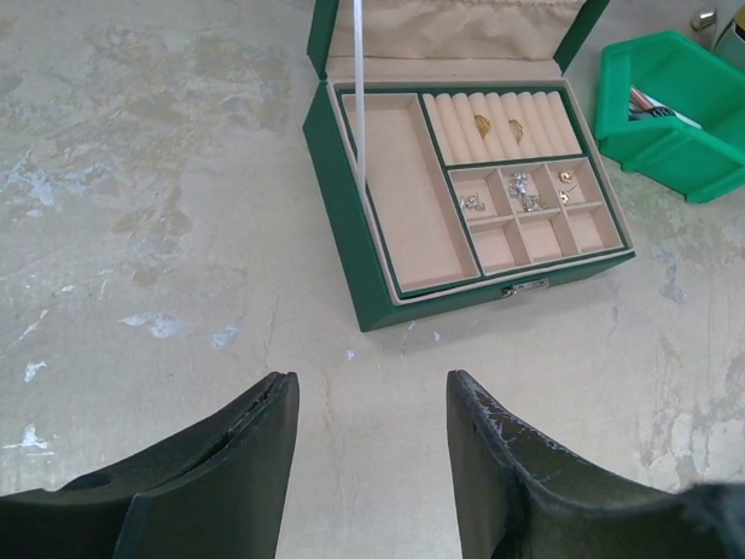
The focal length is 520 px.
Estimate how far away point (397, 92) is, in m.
0.39
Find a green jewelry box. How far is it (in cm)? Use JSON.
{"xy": [484, 220], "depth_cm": 38.0}
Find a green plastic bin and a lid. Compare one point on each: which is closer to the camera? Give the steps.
Green plastic bin: at (708, 159), depth ≈ 50.0 cm
Lid: at (417, 29), depth ≈ 36.9 cm
Depths: 36.9 < 50.0
Closer to the camera: lid
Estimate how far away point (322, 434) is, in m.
0.35
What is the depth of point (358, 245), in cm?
35.5
